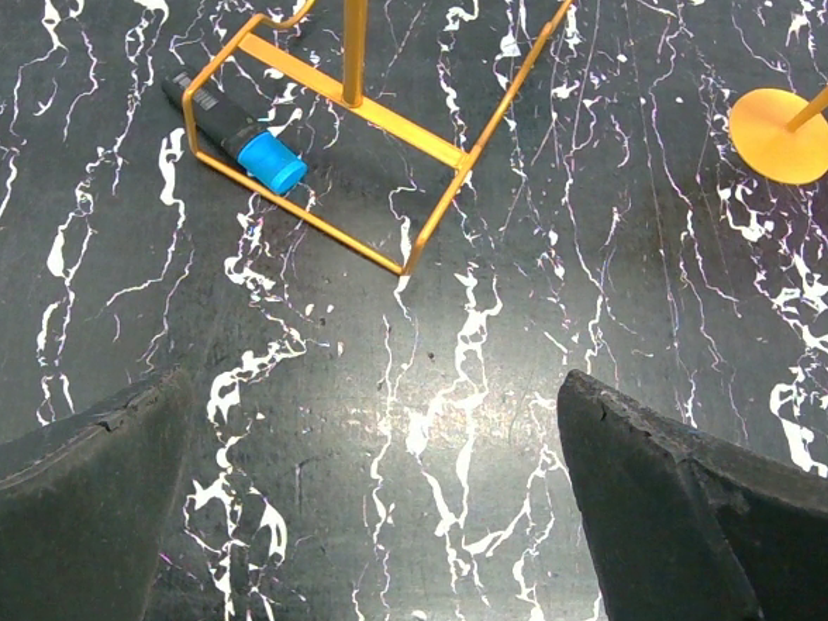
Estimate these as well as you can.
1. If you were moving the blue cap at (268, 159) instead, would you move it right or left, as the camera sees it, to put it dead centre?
Right.
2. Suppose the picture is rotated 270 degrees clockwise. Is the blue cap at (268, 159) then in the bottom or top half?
Bottom.
